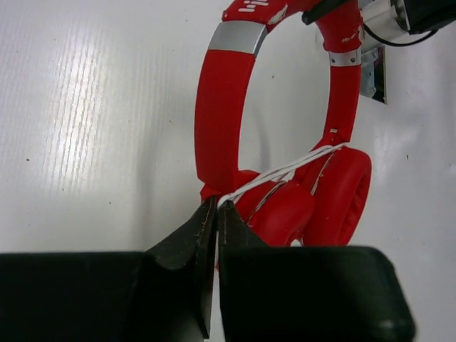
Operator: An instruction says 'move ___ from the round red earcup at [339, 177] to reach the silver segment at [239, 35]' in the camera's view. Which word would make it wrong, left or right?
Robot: right
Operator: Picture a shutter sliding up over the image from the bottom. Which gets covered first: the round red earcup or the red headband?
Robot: the round red earcup
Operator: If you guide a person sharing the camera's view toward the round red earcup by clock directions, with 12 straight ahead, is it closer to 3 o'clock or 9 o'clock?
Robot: 3 o'clock
